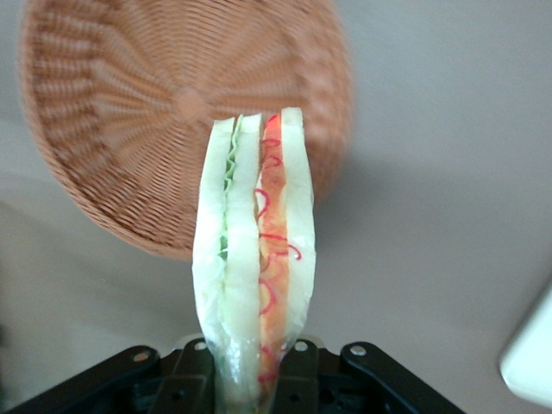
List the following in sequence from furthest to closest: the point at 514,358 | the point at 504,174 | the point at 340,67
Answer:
the point at 514,358
the point at 504,174
the point at 340,67

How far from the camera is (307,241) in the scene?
0.475 feet

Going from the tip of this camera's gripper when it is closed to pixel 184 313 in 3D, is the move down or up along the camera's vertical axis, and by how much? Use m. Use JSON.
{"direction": "down", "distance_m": 0.077}

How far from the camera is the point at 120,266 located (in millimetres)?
416

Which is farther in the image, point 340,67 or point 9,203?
point 9,203

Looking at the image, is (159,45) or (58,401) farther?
(159,45)

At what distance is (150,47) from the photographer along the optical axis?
1.038ft

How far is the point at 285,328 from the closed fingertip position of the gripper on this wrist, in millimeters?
39

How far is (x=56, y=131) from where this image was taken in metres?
0.32

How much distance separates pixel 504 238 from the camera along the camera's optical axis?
33.1 cm

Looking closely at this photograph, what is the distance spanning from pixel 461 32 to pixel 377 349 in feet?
0.94

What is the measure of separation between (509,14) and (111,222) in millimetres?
396

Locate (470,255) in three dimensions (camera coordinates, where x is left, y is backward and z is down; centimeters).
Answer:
(-19.8, -34.2, 4.5)

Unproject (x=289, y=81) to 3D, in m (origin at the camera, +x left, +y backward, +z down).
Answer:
(-0.010, -0.305, -0.119)

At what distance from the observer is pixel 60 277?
437mm

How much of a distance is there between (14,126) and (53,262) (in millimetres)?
172

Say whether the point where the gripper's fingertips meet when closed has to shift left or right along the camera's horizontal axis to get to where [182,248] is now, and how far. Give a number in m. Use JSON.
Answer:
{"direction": "left", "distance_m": 0.082}

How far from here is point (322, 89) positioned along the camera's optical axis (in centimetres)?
28.3

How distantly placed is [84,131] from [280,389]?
344 millimetres

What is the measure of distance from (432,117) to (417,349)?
26.2 centimetres

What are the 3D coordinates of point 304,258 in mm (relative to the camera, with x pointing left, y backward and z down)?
(-11, -142, 20)

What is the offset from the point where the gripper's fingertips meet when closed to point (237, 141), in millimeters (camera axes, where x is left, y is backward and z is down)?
(10, -16, -90)

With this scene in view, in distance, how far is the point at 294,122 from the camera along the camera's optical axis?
19.2 centimetres

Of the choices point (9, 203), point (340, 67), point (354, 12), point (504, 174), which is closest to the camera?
point (340, 67)

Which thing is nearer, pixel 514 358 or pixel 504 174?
pixel 504 174

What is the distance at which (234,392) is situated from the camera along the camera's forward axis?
0.381ft

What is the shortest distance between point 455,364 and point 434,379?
0.105ft
